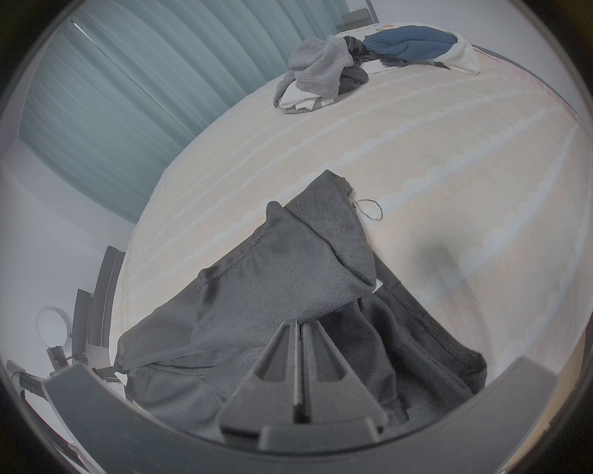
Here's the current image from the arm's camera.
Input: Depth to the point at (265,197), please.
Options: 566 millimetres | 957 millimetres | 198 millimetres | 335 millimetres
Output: 198 millimetres
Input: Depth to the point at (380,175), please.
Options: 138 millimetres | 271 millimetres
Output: 138 millimetres
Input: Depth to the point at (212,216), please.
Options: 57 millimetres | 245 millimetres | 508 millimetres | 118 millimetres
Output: 245 millimetres
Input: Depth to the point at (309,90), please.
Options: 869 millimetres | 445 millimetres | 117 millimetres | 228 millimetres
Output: 228 millimetres
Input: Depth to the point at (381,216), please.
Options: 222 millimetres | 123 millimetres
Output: 123 millimetres
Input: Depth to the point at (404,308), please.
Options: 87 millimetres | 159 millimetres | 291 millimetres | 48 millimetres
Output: 87 millimetres
